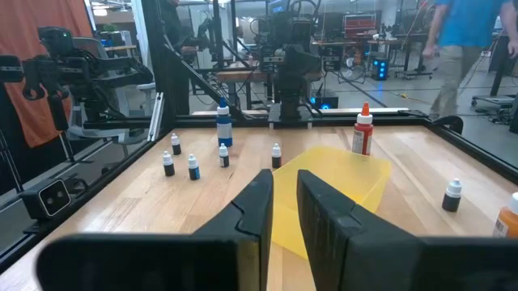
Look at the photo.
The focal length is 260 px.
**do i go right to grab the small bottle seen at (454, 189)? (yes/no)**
Yes

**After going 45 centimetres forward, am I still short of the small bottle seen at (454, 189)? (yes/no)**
No

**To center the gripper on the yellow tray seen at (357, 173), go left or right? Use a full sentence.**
To center on the yellow tray, the arm must translate right.

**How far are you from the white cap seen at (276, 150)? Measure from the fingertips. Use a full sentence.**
The straight-line distance between the gripper tips and the white cap seen at (276, 150) is 40.2 centimetres.

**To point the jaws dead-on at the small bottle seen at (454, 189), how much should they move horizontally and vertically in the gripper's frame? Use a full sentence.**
The in-plane displacement from the gripper axis to the small bottle seen at (454, 189) amounts to 26.0 centimetres to the right and 12.8 centimetres down.

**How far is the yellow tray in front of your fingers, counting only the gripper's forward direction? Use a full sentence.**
To be level with the yellow tray, the gripper must still advance 26.7 centimetres.

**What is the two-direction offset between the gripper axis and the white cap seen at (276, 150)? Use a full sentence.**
In the tool frame, pointing the fingers straight at the white cap seen at (276, 150) calls for a shift of 2.1 centimetres to the right and 13.2 centimetres down.

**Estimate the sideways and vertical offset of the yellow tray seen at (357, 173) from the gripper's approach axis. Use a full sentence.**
Aligning the claw with the yellow tray seen at (357, 173) in gripper coordinates takes 14.0 centimetres to the right and 12.6 centimetres down.

